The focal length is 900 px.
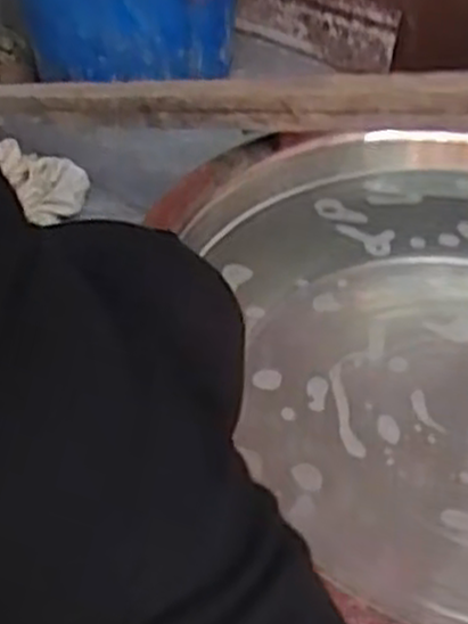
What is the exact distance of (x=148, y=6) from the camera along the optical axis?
1.082m

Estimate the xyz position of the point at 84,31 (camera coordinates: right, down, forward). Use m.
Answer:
(-0.189, -0.356, 1.106)

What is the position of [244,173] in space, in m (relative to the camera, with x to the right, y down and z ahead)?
(0.010, -0.137, 0.883)

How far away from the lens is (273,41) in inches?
54.18

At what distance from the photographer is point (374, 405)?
0.691 m

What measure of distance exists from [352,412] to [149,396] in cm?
43.6

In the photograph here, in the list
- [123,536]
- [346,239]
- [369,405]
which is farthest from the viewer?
[346,239]

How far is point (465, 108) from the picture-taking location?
71.8 centimetres

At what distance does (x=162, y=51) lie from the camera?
1.133 meters

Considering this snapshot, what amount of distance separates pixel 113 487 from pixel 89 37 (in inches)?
37.11

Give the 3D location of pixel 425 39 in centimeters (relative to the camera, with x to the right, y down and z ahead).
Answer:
(30.1, -42.8, 139.3)

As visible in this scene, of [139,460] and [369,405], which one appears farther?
[369,405]

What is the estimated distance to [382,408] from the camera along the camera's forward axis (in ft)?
2.261

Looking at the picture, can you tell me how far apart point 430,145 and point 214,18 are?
1.175ft

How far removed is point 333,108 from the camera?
2.635 feet

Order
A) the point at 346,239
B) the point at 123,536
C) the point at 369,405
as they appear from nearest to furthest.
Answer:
the point at 123,536 < the point at 369,405 < the point at 346,239

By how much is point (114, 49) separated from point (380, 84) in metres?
0.487

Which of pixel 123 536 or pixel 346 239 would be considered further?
pixel 346 239

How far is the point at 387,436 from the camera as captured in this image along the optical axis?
2.196ft

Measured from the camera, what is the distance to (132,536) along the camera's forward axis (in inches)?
10.56

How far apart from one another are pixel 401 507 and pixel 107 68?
0.698 meters
